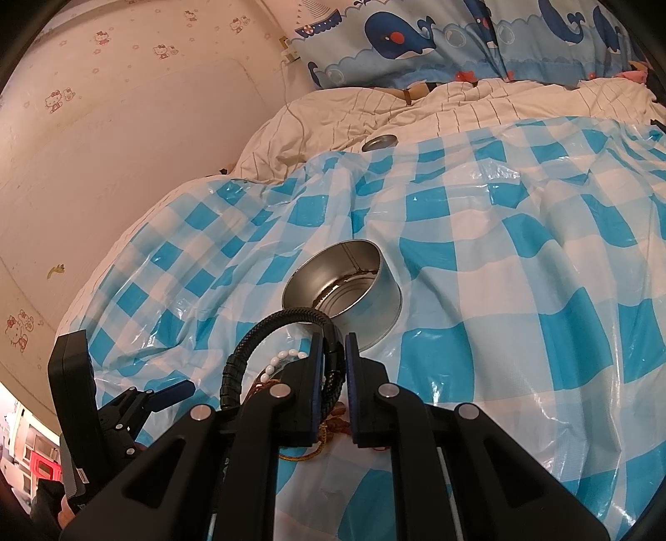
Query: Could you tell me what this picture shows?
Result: A black gripper is holding a dark looped object in front of a bed covered with a shiny checkered plastic sheet, with an open metal container lying on it.
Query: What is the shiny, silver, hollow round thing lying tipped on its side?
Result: An empty metal tin
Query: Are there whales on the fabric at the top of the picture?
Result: Yes, the fabric at the top has whales printed on it.
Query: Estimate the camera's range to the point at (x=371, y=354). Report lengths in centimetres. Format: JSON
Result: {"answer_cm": 19.4}
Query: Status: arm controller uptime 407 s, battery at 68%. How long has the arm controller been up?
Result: The arm controller has been up for 407 s.
